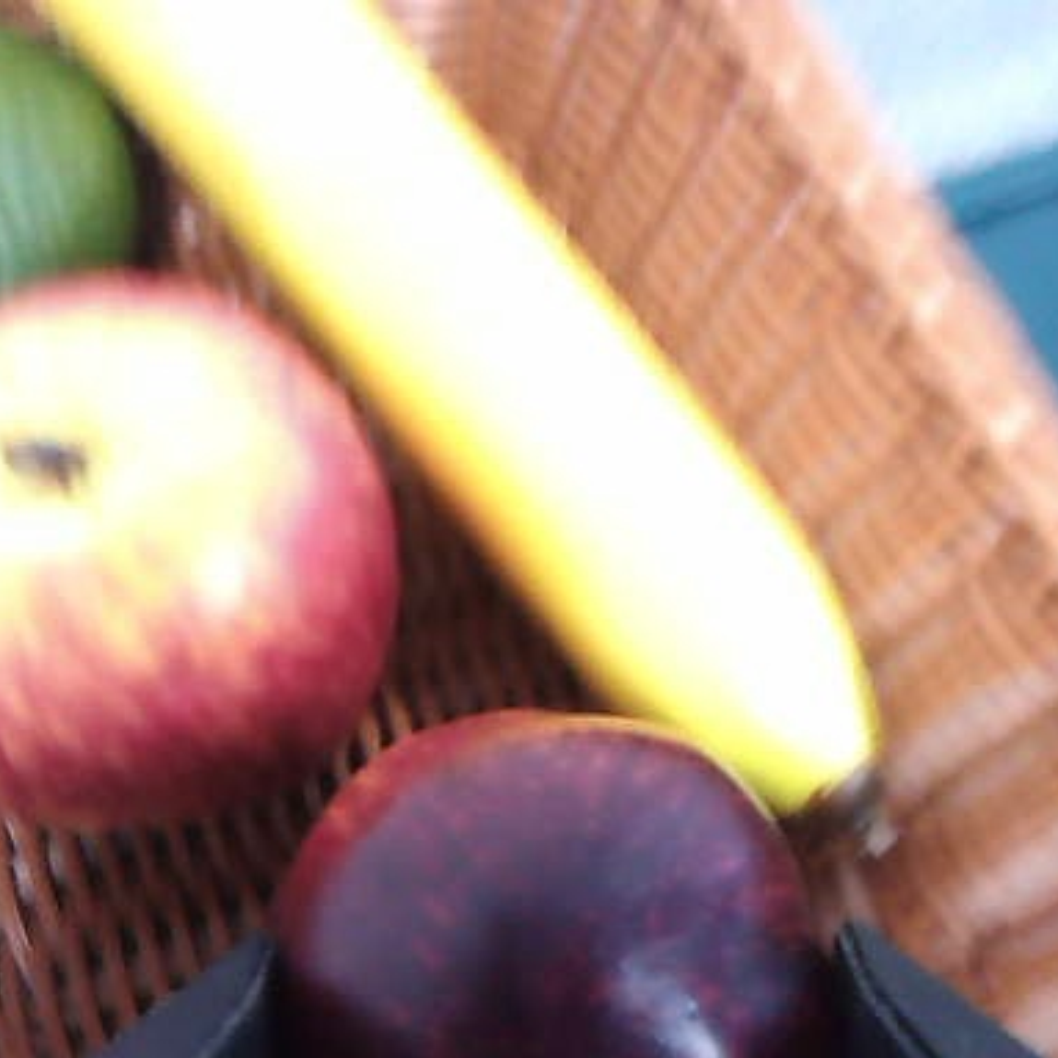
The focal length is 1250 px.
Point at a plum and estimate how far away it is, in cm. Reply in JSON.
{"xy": [545, 1051], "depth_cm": 9.8}
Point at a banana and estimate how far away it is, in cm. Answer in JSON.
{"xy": [490, 357], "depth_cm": 17.5}
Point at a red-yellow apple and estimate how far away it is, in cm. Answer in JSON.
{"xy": [100, 542], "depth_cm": 13.9}
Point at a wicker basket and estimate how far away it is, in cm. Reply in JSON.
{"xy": [1040, 636], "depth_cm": 15.9}
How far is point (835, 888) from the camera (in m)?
0.194
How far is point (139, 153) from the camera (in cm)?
19.4
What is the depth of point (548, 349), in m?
0.176
